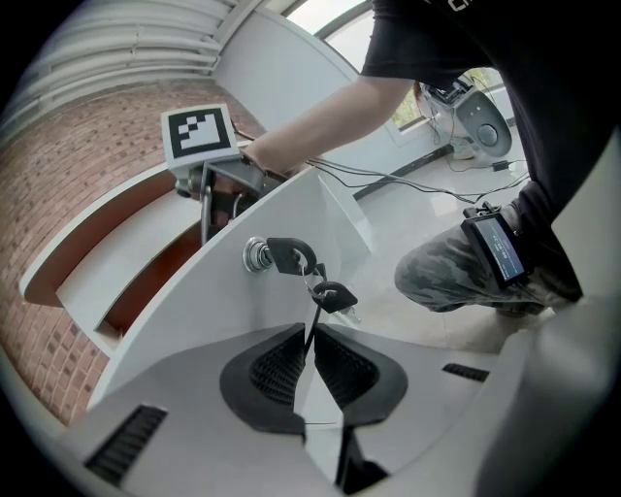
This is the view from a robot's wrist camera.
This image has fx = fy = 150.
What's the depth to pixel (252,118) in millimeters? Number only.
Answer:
1382
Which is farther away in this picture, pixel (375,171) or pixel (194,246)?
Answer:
pixel (375,171)
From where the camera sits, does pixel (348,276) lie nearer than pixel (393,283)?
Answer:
nope
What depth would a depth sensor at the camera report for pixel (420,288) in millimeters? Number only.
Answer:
244
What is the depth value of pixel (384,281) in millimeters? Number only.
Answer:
655
